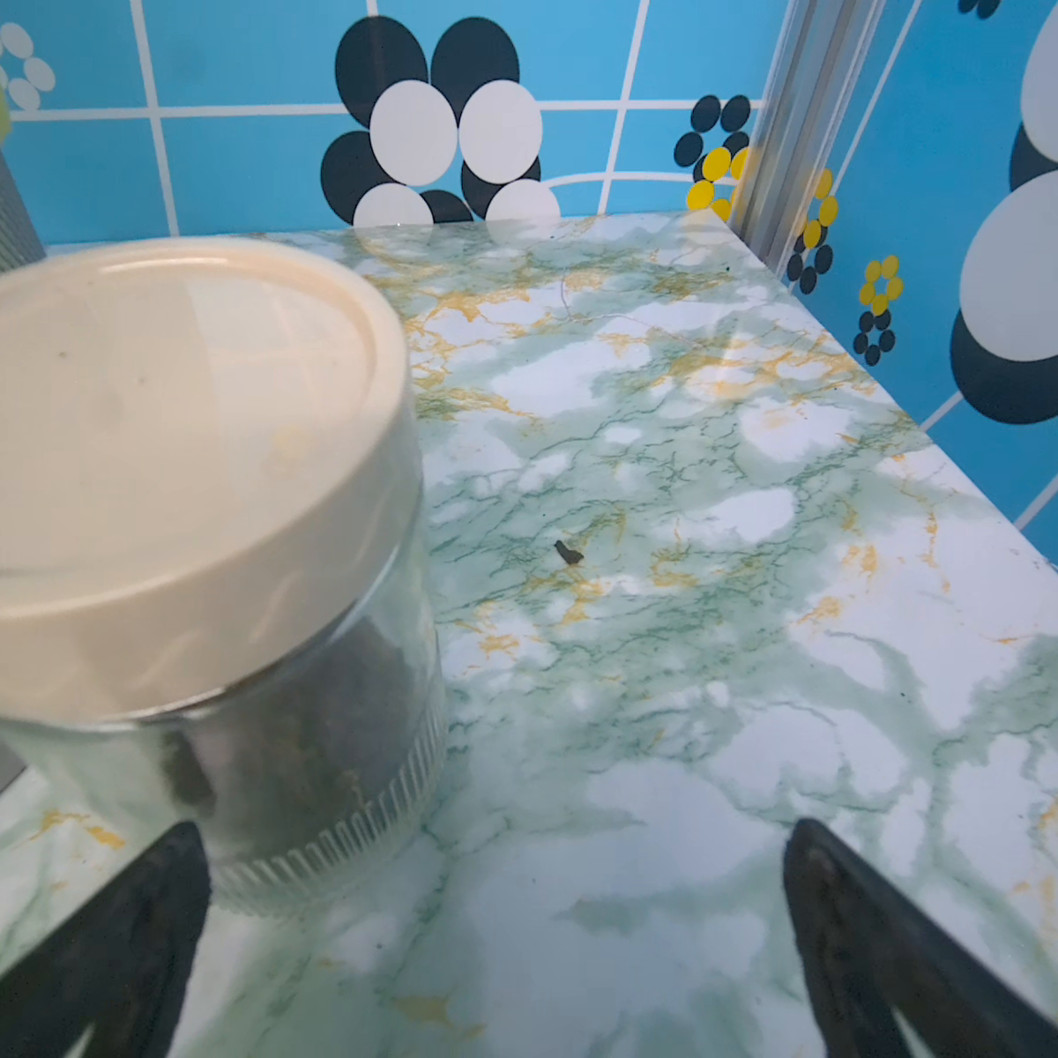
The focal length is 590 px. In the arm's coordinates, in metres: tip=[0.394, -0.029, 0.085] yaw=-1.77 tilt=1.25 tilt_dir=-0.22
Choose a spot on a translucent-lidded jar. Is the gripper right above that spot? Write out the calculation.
Translucent-lidded jar: pixel (96, 487)
Spot straight below the gripper: (470, 961)
Error right in the picture ≈ -0.051 m
Error up in the picture ≈ 0.023 m
Picture right, in the arm's axes = (cos(yaw), sin(yaw)) = (cos(-1.77), sin(-1.77)) = (-0.198, -0.980)
Picture up, in the arm's axes = (-sin(yaw), cos(yaw)) = (0.980, -0.198)
Move = error right × picture right + error up × picture up = -0.051 × (-0.198, -0.980) + 0.023 × (0.980, -0.198) = (0.033, 0.045) m
Goal = tip + move = (0.394, -0.029) + (0.033, 0.045) = (0.427, 0.016) m
Length of the move = √(0.033² + 0.045²) = 0.056 m
Lined up (within 0.02 m)? 0.056 ≥ 0.02, so no
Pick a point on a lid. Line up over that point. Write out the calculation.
Lid: pixel (137, 416)
Spot straight below the gripper: (470, 961)
Error right in the picture ≈ -0.050 m
Error up in the picture ≈ 0.037 m
Picture right, in the arm's axes = (cos(yaw), sin(yaw)) = (cos(-1.77), sin(-1.77)) = (-0.198, -0.980)
Picture up, in the arm's axes = (-sin(yaw), cos(yaw)) = (0.980, -0.198)
Move = error right × picture right + error up × picture up = -0.050 × (-0.198, -0.980) + 0.037 × (0.980, -0.198) = (0.046, 0.042) m
Goal = tip + move = (0.394, -0.029) + (0.046, 0.042) = (0.440, 0.013) m
Length of the move = √(0.046² + 0.042²) = 0.062 m
Lined up already (within 0.02 m)? 0.062 ≥ 0.02, so no
